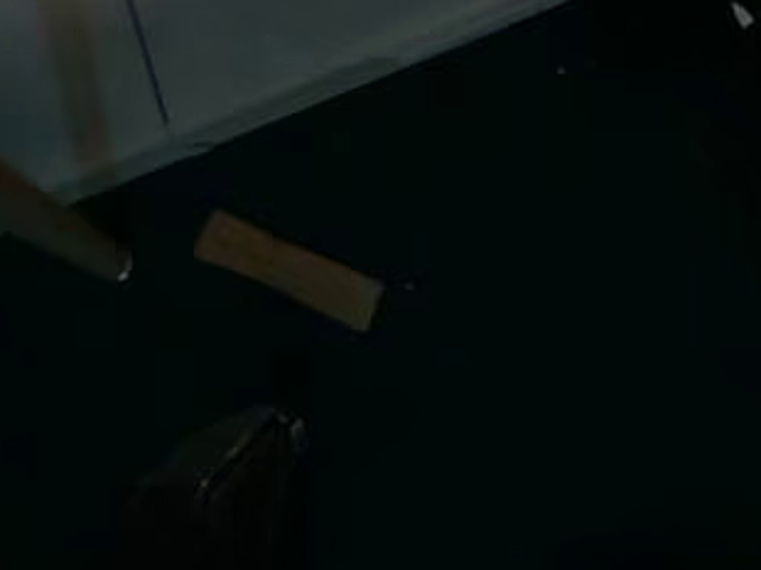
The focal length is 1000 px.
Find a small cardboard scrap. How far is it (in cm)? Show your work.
Location: (239, 246)
Edge pixels: (203, 231), (376, 309)
Apparent size = sqrt((376 - 203)**2 + (309 - 231)**2) = 190 px
Real size ~ 14.4 cm
Distance from the camera = focal length * real size / apparent size = 1000 * 14.4 / 190 = 75.8 cm
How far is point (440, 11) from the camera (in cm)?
70.7
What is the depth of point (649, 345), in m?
0.678
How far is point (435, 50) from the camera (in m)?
0.707
